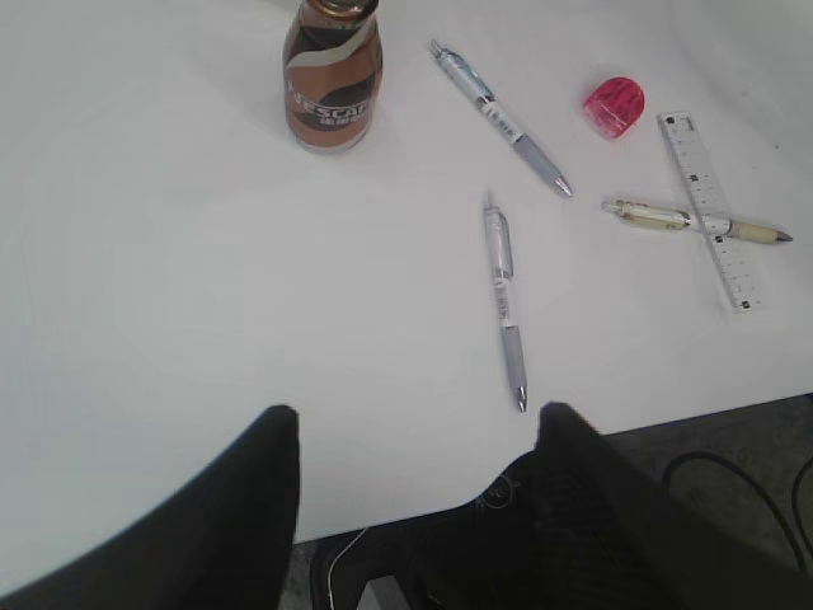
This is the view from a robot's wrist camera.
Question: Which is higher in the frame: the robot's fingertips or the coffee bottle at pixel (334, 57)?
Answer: The coffee bottle at pixel (334, 57).

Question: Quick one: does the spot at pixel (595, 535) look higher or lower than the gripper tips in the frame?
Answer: Lower.

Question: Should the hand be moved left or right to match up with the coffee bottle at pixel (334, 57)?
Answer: Left.

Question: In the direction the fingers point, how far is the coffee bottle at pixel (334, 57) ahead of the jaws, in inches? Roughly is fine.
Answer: 10 in.

